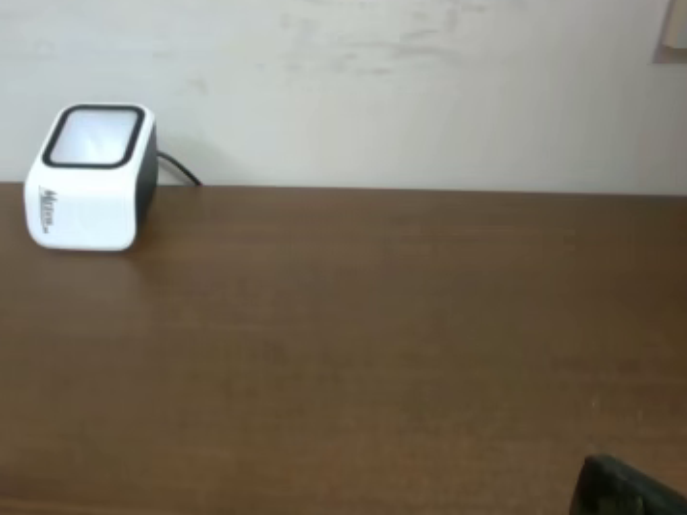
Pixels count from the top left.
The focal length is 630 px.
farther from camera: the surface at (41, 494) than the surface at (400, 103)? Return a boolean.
false
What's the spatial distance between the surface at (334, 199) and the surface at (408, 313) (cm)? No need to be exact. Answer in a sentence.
The Euclidean distance from the surface at (334, 199) to the surface at (408, 313) measures 20 cm.
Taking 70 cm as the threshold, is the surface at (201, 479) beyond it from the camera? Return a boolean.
false
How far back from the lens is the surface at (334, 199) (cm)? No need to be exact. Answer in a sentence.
From the look of it, the surface at (334, 199) is 61 cm from the camera.
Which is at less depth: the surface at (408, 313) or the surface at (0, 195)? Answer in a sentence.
Out of the surface at (408, 313) and the surface at (0, 195), closest to the camera is the surface at (408, 313).
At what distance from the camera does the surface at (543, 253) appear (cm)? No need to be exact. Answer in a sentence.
The distance between the lens and the surface at (543, 253) is 54 cm.
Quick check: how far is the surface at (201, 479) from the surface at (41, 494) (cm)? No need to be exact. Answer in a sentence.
The distance separating the surface at (201, 479) and the surface at (41, 494) is roughly 8 cm.
